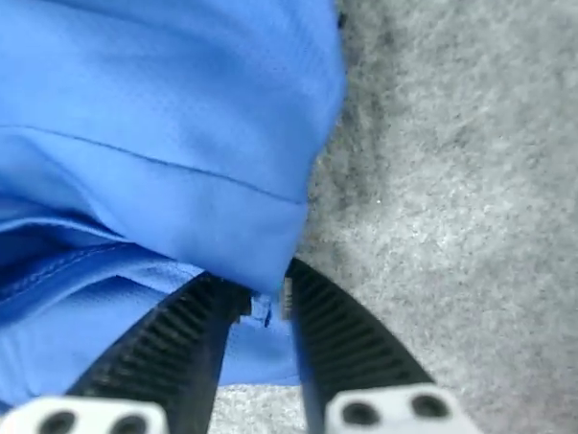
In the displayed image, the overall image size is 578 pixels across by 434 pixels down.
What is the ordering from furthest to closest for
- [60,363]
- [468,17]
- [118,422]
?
1. [60,363]
2. [468,17]
3. [118,422]

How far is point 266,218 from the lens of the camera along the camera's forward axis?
10.1 cm

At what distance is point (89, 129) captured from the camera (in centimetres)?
9.3

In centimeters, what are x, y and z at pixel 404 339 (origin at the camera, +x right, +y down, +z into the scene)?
(4.0, 4.3, 15.6)

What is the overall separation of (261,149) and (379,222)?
55mm

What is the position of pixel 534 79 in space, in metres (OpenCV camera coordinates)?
(0.061, -0.035, 0.110)

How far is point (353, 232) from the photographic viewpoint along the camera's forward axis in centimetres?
13.5

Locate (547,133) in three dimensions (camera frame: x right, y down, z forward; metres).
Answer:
(0.069, -0.022, 0.117)

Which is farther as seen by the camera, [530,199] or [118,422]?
[530,199]

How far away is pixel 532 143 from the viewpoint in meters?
0.119

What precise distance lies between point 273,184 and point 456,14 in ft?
0.195

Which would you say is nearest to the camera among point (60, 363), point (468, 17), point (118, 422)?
point (118, 422)

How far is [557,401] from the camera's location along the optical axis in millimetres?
170

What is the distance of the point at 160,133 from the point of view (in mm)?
92

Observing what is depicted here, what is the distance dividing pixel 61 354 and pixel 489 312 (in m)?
0.138

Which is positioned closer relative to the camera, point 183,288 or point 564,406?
point 183,288

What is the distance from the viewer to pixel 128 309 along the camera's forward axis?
0.427 feet

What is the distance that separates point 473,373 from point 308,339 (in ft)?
0.312

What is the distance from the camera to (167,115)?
9.0 cm

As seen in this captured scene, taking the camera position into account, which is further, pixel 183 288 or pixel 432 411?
pixel 183 288

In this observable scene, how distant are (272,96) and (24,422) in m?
0.074

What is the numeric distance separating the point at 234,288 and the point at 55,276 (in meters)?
0.051

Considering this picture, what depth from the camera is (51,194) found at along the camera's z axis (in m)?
0.112
